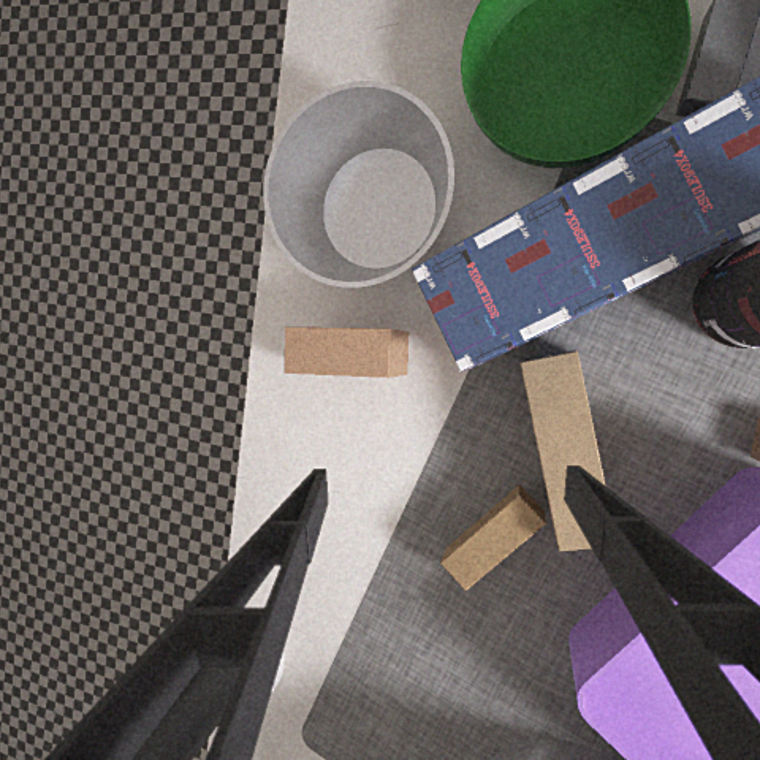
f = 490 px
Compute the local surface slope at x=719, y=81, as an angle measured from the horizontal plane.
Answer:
0°
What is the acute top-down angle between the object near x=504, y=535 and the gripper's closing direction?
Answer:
44°
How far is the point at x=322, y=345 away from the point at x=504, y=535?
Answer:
19.3 centimeters
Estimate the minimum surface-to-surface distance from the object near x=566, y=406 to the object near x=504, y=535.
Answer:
0.5 centimeters
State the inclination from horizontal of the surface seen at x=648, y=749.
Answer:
90°
